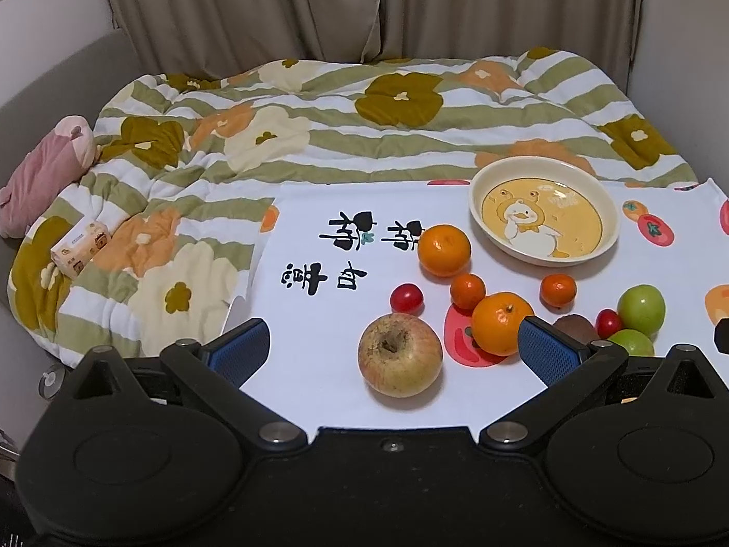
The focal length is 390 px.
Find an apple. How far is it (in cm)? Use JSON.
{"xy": [400, 352], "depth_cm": 30.2}
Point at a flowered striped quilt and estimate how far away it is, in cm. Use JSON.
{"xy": [196, 158], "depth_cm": 98.2}
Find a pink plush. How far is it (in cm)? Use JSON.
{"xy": [67, 146], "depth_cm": 75.1}
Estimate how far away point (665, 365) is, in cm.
7.6
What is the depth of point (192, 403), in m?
0.07
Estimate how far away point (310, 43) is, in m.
1.32
